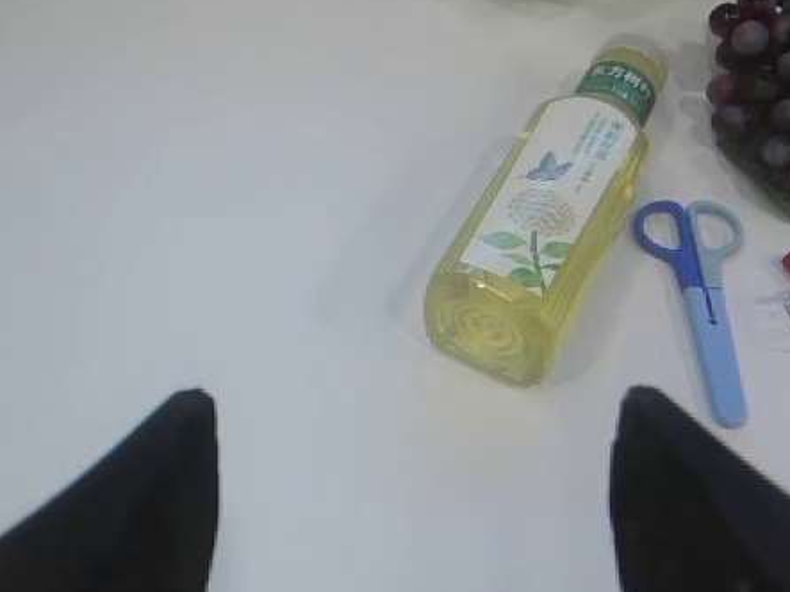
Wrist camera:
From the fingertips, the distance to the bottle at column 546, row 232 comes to 25.6 cm.
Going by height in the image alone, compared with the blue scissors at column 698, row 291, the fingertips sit lower.
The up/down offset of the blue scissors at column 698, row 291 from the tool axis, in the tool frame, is 11.1 cm down.
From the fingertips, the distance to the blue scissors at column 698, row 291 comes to 33.1 cm.
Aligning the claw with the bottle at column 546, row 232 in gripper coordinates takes 5.8 cm right and 6.5 cm down.
